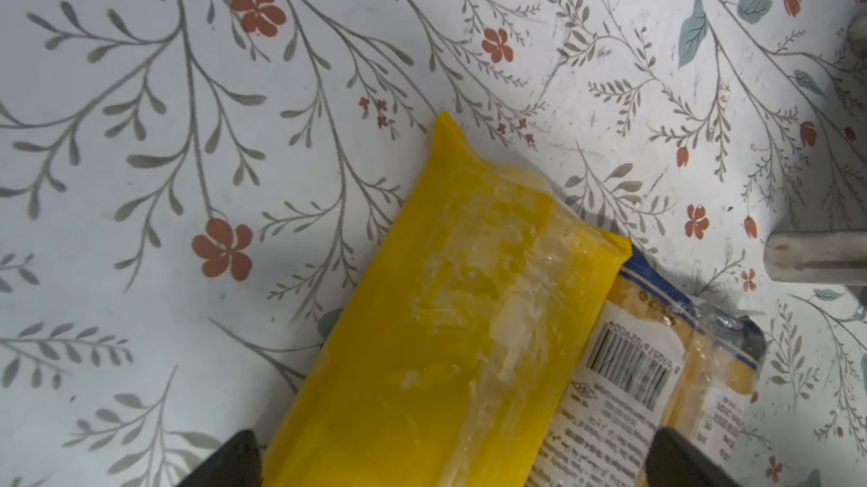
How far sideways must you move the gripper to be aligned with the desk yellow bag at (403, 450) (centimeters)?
left 1.3 centimeters
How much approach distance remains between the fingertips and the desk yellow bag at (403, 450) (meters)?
0.015 meters
